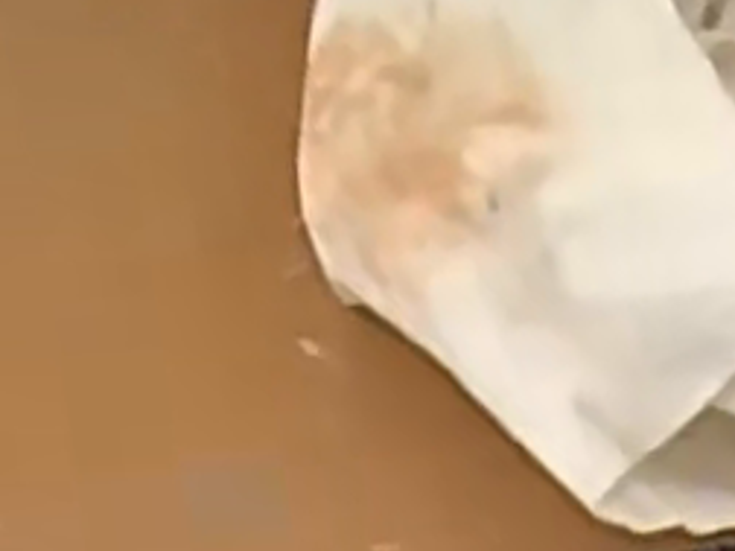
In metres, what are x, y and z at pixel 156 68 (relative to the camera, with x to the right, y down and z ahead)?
(-0.063, -0.061, 0.618)

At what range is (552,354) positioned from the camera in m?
0.47

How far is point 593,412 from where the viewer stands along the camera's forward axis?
467 millimetres

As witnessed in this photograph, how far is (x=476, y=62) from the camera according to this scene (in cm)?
51.0

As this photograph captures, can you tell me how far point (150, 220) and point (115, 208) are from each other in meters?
0.01

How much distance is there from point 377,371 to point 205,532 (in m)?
0.07

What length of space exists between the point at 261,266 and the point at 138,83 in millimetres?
90

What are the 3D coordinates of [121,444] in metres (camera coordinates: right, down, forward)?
(-0.061, 0.042, 0.513)

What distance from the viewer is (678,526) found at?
475 mm

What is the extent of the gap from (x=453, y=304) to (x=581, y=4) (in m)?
0.10

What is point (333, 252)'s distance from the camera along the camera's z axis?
51.6 cm

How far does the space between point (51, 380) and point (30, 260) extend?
4.3cm

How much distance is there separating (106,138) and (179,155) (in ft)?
0.08

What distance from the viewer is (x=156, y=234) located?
1.848ft

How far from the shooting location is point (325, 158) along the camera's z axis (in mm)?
514

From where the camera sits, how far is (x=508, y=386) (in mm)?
467

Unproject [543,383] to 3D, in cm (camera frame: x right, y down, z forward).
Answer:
(4.0, 2.4, 46.7)

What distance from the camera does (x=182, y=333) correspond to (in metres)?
0.54
